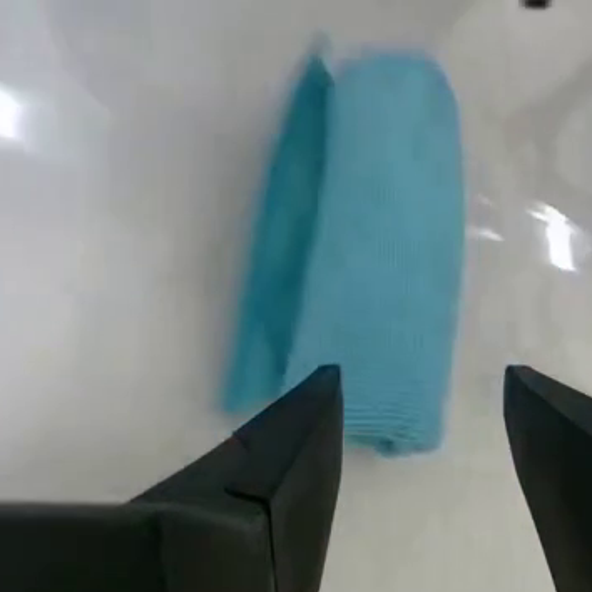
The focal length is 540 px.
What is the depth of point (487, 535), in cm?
21.7
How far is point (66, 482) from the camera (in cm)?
15.3
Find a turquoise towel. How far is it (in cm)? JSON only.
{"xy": [377, 326], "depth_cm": 17.1}
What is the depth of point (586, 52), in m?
0.35
